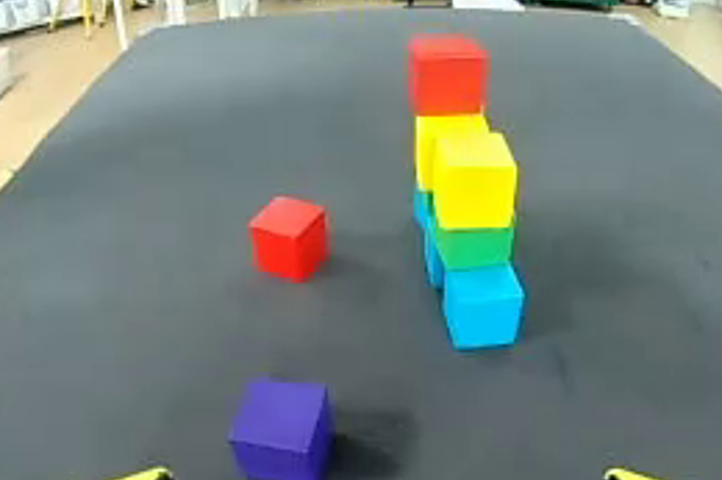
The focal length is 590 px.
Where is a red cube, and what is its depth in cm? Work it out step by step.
Location: (290, 231)
Edge pixels: (288, 198), (288, 278)
Size in the image = 278 - 198 = 80 px
True size ~ 4.3 cm
Depth = focal length * true size / size in the image = 590 * 4.3 / 80 = 31.7 cm
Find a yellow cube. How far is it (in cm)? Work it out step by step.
Location: (476, 167)
Edge pixels: (476, 134), (476, 228)
Size in the image = 228 - 134 = 94 px
True size ~ 3.9 cm
Depth = focal length * true size / size in the image = 590 * 3.9 / 94 = 24.5 cm
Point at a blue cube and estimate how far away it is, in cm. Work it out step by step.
Location: (487, 295)
Edge pixels: (445, 306), (523, 306)
Size in the image = 523 - 445 = 78 px
True size ~ 3.5 cm
Depth = focal length * true size / size in the image = 590 * 3.5 / 78 = 26.5 cm
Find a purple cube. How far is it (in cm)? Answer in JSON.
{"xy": [284, 417], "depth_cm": 20.4}
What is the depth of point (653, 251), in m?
0.33
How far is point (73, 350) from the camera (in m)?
0.26
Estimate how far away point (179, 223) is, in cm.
34.8
